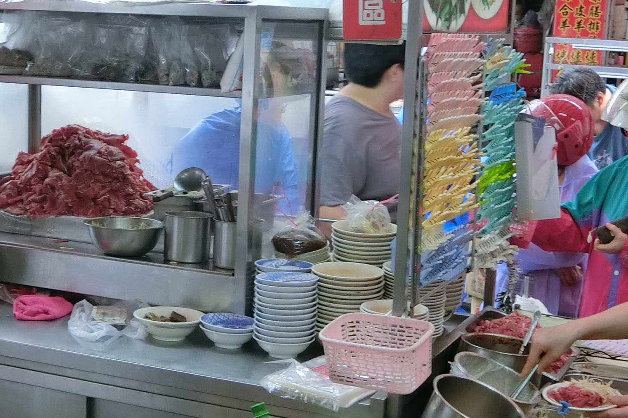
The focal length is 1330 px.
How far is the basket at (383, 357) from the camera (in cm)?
253.6
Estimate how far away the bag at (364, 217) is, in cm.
317.0
